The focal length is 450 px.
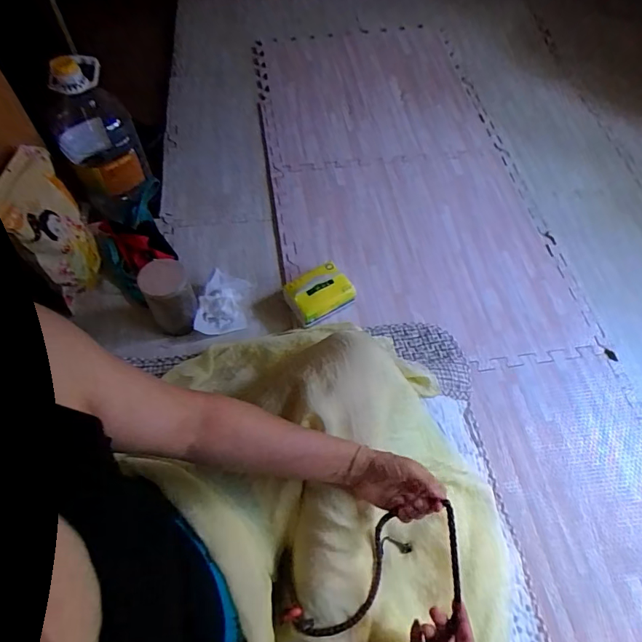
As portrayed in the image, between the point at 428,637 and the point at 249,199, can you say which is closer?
the point at 428,637

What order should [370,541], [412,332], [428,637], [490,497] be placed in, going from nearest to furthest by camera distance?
[428,637] → [370,541] → [490,497] → [412,332]

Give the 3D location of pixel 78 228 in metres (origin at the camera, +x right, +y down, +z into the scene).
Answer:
(-0.456, -0.175, 0.856)

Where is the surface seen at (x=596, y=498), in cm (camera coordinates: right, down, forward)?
(46.1, 29.8, 76.1)

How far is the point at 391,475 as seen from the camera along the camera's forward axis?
538 millimetres

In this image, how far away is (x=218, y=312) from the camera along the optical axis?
2.966 feet

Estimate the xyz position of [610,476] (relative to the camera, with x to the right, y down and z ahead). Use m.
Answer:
(0.497, 0.267, 0.781)

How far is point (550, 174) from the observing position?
1186mm

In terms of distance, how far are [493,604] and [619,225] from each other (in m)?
0.925

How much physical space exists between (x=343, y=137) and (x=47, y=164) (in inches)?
28.67

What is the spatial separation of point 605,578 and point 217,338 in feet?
2.493

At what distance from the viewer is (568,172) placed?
3.888 feet

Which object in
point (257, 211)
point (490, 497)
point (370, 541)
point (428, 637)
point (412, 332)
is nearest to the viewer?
point (428, 637)

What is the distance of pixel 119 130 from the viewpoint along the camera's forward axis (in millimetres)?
937

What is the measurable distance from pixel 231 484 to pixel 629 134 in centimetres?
142.3

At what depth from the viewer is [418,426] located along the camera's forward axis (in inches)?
27.59

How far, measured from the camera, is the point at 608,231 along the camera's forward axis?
3.577 ft

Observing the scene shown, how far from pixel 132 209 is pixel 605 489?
1.100 m

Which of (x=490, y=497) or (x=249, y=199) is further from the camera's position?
(x=249, y=199)

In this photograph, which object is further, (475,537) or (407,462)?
(475,537)

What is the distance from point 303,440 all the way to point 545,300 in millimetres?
685

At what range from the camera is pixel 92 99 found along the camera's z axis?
0.853 m

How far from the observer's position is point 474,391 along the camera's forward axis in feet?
2.755
